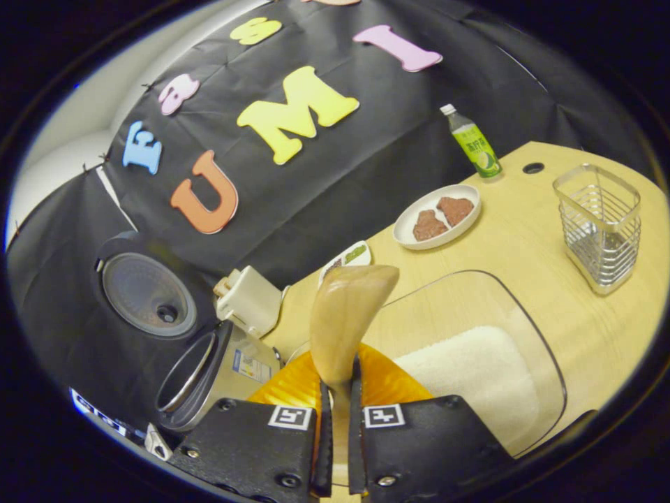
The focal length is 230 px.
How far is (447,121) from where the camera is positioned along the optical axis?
1.777ft

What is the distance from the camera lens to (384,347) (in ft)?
0.931

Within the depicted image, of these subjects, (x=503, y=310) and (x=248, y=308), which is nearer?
(x=503, y=310)

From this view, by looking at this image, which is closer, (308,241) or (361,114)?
(361,114)

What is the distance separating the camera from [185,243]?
90.3cm

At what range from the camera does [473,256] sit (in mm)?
312

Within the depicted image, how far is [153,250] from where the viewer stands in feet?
0.956

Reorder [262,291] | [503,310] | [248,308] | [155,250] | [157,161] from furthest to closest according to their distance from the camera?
[157,161]
[262,291]
[248,308]
[155,250]
[503,310]

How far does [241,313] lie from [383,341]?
0.414m

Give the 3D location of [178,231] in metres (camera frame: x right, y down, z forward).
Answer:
(-0.747, -0.112, 0.885)

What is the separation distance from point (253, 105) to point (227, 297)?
0.755 m

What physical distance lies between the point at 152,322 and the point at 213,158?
2.361ft

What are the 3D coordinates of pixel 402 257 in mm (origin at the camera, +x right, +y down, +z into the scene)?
(140, 14, 455)

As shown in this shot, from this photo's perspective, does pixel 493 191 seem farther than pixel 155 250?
Yes

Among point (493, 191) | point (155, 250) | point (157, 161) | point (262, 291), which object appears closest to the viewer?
point (155, 250)

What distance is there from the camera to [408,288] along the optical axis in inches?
14.24

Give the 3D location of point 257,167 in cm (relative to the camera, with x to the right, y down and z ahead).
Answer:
(-27.7, -34.6, 73.0)

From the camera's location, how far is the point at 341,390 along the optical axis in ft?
0.304

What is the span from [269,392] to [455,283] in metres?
0.300

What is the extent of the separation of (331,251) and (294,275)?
194 millimetres

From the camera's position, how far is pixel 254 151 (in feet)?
2.320

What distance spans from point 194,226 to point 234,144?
449 millimetres

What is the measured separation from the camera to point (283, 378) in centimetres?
9.4
